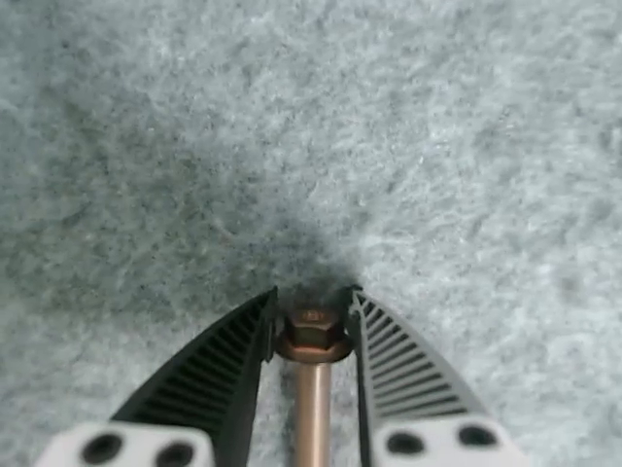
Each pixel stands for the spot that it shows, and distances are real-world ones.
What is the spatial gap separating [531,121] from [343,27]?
0.152 ft

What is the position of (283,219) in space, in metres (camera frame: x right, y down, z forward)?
(-0.007, -0.003, 0.104)

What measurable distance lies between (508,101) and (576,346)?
6.2cm

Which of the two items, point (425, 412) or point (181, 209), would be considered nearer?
point (425, 412)

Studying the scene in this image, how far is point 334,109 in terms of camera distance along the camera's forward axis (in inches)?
3.91

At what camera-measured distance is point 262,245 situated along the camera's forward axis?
0.106 m

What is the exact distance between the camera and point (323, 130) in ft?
0.329

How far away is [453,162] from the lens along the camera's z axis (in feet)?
0.330

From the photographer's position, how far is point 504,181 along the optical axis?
0.331ft

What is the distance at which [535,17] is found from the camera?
94 millimetres

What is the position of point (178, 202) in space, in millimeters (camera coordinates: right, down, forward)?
(-32, -7, 104)

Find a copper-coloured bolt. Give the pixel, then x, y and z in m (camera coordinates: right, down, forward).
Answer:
[311,390], at (0.000, 0.037, 0.103)

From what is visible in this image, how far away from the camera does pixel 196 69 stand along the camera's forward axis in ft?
0.324

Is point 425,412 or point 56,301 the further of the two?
point 56,301

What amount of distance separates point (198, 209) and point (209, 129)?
0.019 metres

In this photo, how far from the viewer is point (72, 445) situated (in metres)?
0.072
